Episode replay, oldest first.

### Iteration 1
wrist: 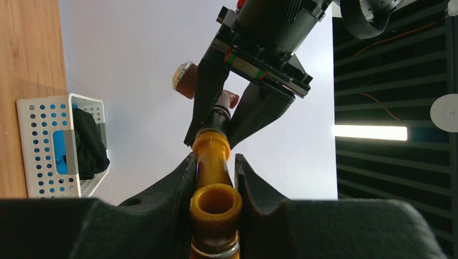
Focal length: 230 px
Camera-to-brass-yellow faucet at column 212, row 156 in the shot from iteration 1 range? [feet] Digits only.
0.5
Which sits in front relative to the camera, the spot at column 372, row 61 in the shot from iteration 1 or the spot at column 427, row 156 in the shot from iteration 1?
spot at column 427, row 156 in the shot from iteration 1

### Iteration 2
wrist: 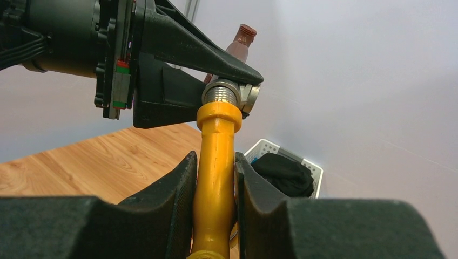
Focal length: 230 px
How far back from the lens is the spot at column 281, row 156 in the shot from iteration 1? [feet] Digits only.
2.9
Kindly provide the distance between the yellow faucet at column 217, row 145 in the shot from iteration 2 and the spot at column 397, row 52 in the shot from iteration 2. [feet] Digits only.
2.1
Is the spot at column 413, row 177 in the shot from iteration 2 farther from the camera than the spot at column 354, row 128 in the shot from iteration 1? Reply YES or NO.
NO
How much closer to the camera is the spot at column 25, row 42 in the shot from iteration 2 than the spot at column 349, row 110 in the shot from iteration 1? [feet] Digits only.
7.0
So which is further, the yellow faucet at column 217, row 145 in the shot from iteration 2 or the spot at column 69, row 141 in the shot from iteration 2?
spot at column 69, row 141 in the shot from iteration 2
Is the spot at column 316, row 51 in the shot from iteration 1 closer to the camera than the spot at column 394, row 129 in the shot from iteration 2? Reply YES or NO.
NO
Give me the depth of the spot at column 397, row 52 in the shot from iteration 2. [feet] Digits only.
1.8
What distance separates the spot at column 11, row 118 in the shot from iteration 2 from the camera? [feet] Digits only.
1.6
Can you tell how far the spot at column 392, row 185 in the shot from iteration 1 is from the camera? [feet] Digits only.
6.3
